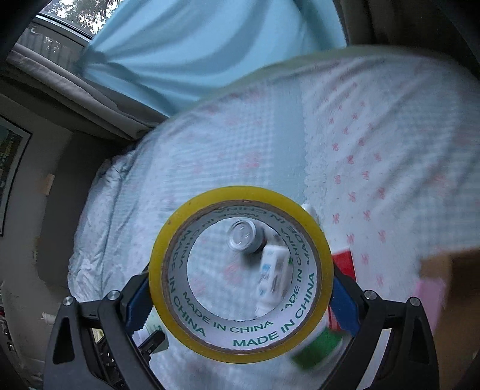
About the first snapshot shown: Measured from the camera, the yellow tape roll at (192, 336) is 3.0 in away.
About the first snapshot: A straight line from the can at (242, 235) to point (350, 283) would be 7.6 in long.
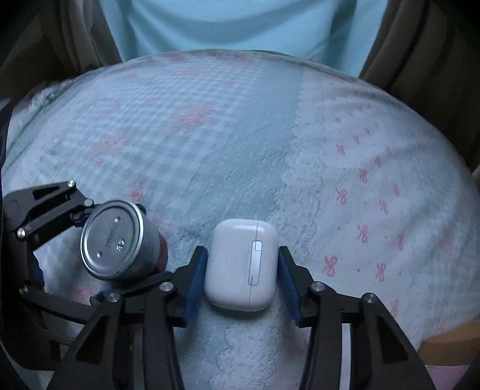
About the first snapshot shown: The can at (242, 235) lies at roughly 10.3 in from the camera.
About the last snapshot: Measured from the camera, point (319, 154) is 5.9 in away.
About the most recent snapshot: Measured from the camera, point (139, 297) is 2.7 in away.
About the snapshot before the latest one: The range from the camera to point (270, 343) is 3.1 in.
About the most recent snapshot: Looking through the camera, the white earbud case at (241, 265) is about 3.7 in away.
